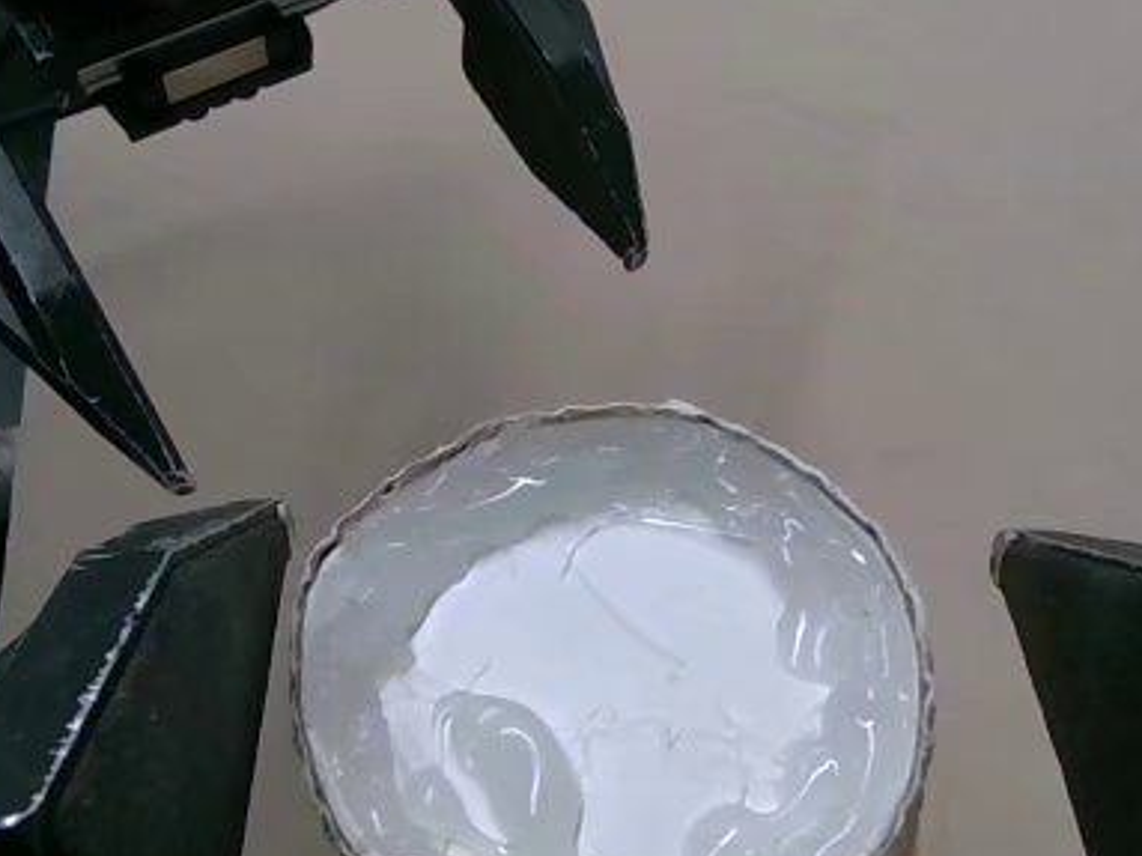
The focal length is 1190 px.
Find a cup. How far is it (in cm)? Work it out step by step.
Location: (615, 696)
Endpoints: (296, 727), (931, 727)
Size in the image = 931 − 296 = 635 px
Real size ≈ 5.9 cm
Distance from the camera = focal length × real size ÷ size in the image = 1190 × 5.9 ÷ 635 = 11.1 cm
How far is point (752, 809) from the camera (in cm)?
10.2
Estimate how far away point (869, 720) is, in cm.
10.5
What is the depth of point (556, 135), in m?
0.187
